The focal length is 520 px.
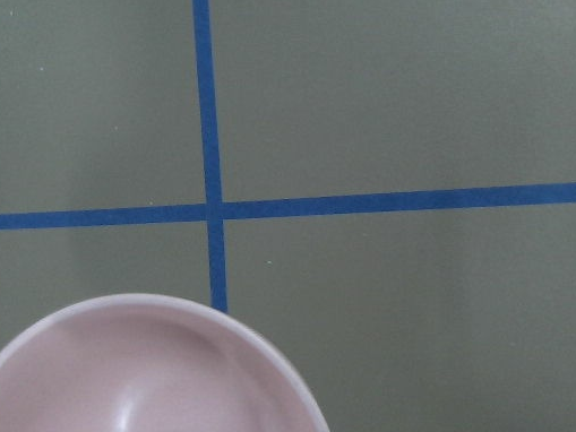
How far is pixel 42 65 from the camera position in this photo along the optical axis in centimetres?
33.2

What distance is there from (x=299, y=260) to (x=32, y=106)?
0.650 ft

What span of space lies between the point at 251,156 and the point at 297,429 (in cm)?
15.9

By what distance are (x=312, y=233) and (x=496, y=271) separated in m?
0.099

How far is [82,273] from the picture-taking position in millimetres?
325

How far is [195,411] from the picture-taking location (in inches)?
7.90

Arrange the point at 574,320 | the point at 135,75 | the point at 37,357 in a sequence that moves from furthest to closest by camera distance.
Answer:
the point at 135,75, the point at 574,320, the point at 37,357

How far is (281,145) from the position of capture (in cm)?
29.7

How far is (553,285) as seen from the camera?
0.265 metres

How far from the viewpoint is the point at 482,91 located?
0.272 m

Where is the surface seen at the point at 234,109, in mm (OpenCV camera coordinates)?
(-31, -62, 303)

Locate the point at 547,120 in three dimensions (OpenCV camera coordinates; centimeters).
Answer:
(13.2, -4.9, 26.5)

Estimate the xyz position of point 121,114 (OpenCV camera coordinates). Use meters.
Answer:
(-0.102, -0.062, 0.319)

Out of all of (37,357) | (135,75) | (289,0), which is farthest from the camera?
(135,75)

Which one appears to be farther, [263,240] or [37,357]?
[263,240]

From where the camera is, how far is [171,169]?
0.312 m

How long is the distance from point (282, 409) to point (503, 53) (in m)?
0.208

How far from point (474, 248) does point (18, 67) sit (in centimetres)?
30.0

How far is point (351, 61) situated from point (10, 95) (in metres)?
0.219

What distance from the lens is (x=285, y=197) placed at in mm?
296

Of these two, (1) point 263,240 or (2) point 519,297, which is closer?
(2) point 519,297

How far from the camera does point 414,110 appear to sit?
0.919 ft

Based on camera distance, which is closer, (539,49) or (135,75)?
(539,49)
